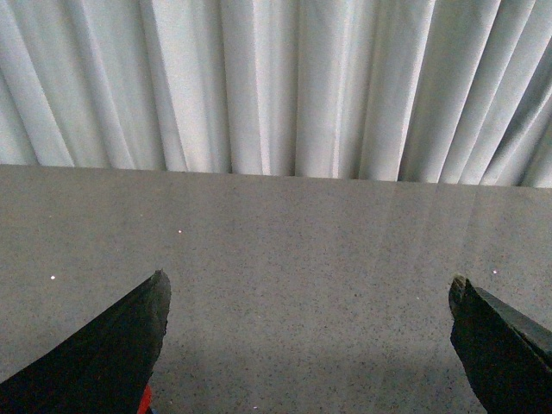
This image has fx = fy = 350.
The z-distance from the camera to the spot at pixel 508,380 is 77 millimetres.
In terms of distance to the camera, between the spot at pixel 497,335 and the white pleated curtain located at 276,77 the larger belongs to the white pleated curtain located at 276,77.
Of the spot at pixel 134,19 and the spot at pixel 389,261, the one farther from the camera is the spot at pixel 134,19.
The spot at pixel 523,21 sits 507 millimetres from the camera.
From where the picture was taken, the spot at pixel 204,69 is about 622 millimetres away.
From the spot at pixel 523,21 to the white pleated curtain located at 276,77 it is 386 millimetres.
Seen from the camera, the spot at pixel 294,198 lies at a depth of 645 millimetres.
